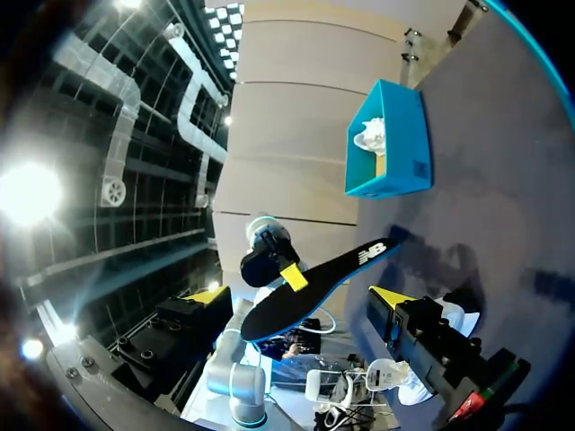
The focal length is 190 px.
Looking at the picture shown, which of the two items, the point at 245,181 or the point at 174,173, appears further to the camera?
the point at 174,173

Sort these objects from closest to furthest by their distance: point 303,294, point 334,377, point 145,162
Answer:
point 303,294
point 334,377
point 145,162

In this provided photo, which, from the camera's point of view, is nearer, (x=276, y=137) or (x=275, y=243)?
(x=275, y=243)

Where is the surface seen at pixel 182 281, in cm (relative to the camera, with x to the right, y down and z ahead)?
(-368.3, 190.6, 488.8)

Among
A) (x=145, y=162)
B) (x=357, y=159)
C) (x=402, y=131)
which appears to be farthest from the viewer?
(x=145, y=162)

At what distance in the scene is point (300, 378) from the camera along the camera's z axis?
1.709 m

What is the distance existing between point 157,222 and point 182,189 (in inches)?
50.95

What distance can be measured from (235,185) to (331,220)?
992mm

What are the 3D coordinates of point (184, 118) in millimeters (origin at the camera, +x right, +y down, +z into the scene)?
(-3035, -2674, 3752)

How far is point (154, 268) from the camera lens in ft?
11.821

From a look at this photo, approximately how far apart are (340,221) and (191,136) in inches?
191.55

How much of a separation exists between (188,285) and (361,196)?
6.344 metres

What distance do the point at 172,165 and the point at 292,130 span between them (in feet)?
13.475

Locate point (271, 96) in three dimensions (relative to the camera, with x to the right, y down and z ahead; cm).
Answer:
(-29.3, -127.8, 162.8)

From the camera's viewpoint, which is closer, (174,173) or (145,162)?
(145,162)

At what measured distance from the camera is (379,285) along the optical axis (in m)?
0.626

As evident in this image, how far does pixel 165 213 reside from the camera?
4.212 m

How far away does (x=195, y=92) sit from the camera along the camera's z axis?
3662 millimetres

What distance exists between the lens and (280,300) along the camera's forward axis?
0.243m

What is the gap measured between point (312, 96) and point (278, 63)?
51.5 cm

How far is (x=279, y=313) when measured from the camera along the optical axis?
22.2cm

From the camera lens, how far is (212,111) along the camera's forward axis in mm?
4832

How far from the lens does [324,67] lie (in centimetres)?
143.3
